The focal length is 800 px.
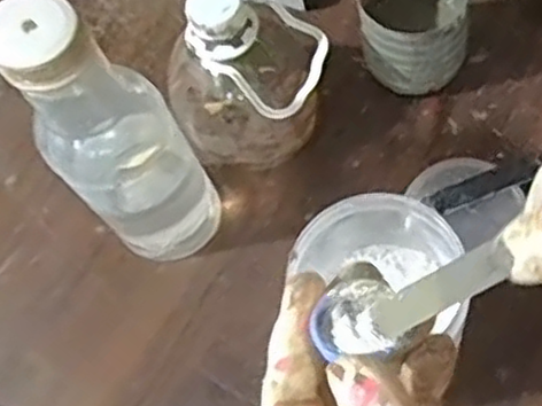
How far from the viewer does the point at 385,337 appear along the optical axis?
0.859 ft

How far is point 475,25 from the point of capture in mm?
566

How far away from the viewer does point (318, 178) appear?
54.0 centimetres

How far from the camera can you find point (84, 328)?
524mm

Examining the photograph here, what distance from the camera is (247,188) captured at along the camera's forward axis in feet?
1.788

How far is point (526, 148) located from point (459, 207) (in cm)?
6.4

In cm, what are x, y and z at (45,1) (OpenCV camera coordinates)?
(-8.9, -8.4, 36.2)

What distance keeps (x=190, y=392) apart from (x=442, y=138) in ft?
0.748

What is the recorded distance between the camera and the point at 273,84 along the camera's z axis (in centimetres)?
49.0

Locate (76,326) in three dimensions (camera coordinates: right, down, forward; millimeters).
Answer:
(-112, 75, 526)

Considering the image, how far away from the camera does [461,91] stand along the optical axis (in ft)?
1.805

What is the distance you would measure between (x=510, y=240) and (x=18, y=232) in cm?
40.6

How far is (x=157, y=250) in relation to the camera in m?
0.538

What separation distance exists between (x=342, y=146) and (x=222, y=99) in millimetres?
98

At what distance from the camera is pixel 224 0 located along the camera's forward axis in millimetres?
458

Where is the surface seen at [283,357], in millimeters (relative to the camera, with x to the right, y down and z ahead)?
(6, 53, 283)
